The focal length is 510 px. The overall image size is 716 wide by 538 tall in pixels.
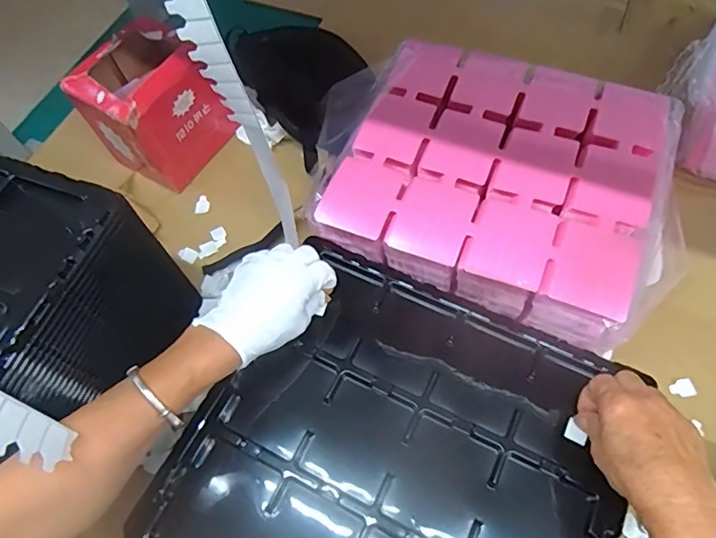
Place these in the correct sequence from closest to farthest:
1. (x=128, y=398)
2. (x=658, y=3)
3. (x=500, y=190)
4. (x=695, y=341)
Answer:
(x=128, y=398) < (x=500, y=190) < (x=695, y=341) < (x=658, y=3)

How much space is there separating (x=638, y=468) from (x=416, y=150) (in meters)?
0.373

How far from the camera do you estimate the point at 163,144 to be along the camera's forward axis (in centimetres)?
67.1

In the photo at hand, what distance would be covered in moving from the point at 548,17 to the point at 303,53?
414 mm

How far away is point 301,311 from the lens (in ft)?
1.529

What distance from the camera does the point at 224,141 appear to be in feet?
2.512

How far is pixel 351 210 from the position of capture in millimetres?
546

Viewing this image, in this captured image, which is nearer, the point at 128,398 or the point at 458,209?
the point at 128,398

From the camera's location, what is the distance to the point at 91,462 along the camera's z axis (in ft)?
1.179

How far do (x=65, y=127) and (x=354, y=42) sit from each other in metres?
0.519

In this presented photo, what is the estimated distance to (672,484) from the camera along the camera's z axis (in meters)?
0.336

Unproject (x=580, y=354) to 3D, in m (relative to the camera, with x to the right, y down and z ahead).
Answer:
(0.213, 0.082, 0.489)

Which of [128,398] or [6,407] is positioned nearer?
[6,407]

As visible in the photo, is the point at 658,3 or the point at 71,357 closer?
the point at 71,357

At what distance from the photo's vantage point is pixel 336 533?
0.431 metres

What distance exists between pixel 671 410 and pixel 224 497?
1.227 ft

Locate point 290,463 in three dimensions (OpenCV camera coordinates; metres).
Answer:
(-0.061, 0.176, 0.462)

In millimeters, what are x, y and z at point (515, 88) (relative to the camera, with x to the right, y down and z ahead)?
(184, -210, 594)

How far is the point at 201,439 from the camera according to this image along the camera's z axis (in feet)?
1.541

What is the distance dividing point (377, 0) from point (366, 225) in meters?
0.564

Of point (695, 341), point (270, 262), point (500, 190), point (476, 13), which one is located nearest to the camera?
point (270, 262)

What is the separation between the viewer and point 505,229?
51.9 centimetres
